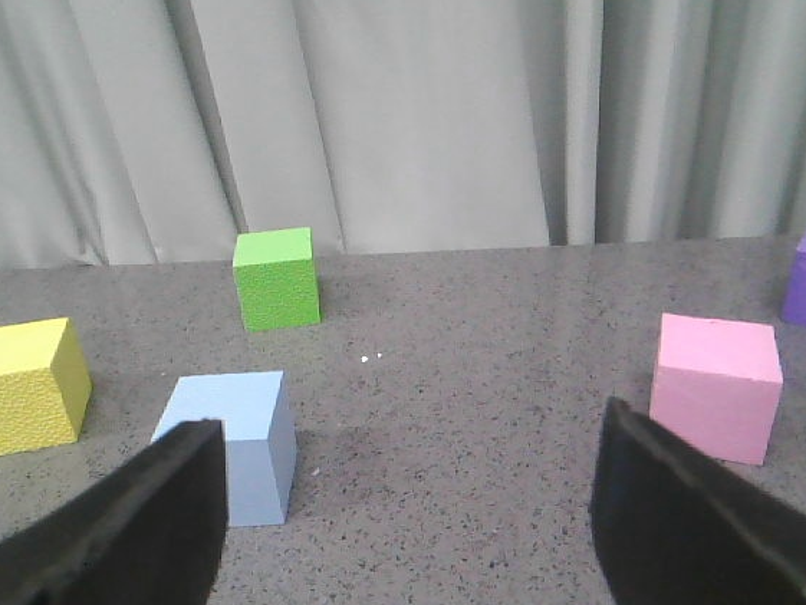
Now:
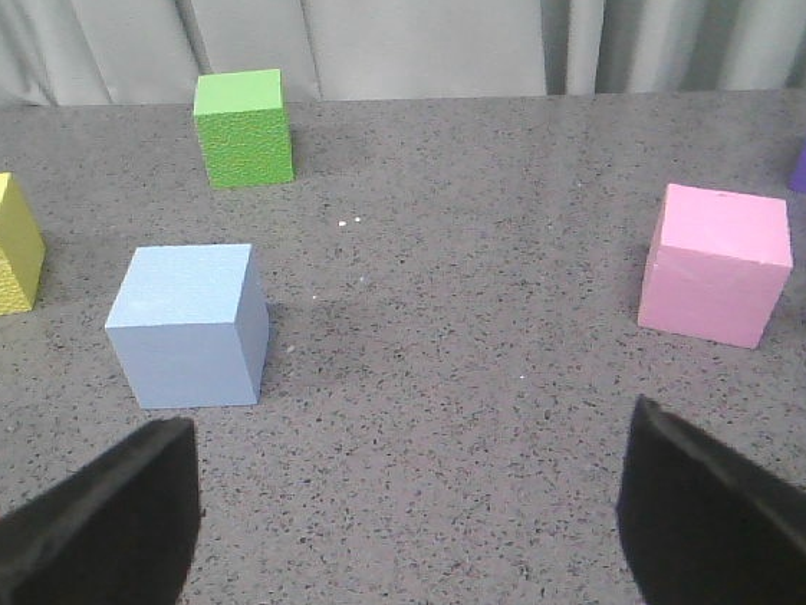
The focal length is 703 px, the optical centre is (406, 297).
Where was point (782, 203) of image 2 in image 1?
[769, 328]
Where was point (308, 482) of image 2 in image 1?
[333, 597]
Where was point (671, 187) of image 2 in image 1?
[665, 316]
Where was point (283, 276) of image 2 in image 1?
[310, 406]
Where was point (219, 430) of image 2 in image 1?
[248, 548]
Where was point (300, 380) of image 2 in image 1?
[326, 500]
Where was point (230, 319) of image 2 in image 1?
[263, 436]
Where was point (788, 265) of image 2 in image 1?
[778, 381]
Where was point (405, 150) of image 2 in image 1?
[423, 294]
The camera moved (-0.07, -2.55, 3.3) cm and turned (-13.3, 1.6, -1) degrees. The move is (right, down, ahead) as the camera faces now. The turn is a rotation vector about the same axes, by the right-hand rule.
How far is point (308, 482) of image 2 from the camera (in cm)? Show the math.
Same point in image 1: (333, 597)
Lens distortion: small
Without the rotation = (333, 597) rotated by (13.3, -1.6, 1) degrees = (315, 418)
Disparity in y = 418 - 482 = -64 px
Pixels from centre = 418 - 297 = 121 px
Depth = (focal length * move down - pixels from centre * move ahead) / disparity = (703 * (-2.55) - 121 * 3.3) / (-64) = (-1792.65 - 399.3) / (-64) = -2191.95 / (-64) = 34.2 cm
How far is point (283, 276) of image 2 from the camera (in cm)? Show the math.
Same point in image 1: (310, 406)
Lens distortion: small
Without the rotation = (310, 406) rotated by (13.3, -1.6, 1) degrees = (290, 240)
Disparity in y = 240 - 276 = -36 px
Pixels from centre = 240 - 297 = -57 px
Depth = (focal length * move down - pixels from centre * move ahead) / disparity = (703 * (-2.55) - (-57) * 3.3) / (-36) = (-1792.65 - (-188.1)) / (-36) = -1604.55 / (-36) = 44.6 cm
